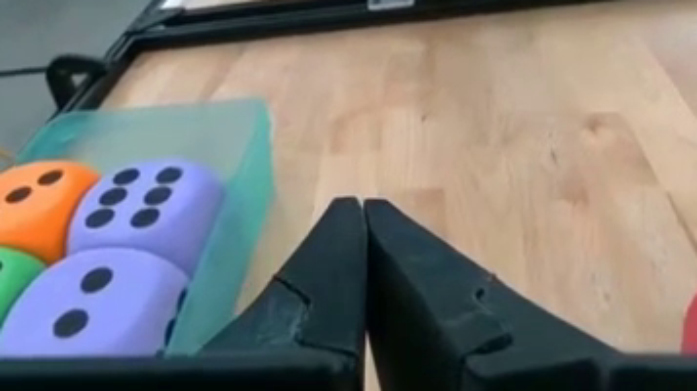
Which side border of the image, left or right, has more space between it and the orange die at x=16, y=212? Answer in JSON. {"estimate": "right"}
Pushing it toward the image centre, which direction does the translucent green tray at x=211, y=133 go: right or left? Answer in JSON. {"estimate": "right"}
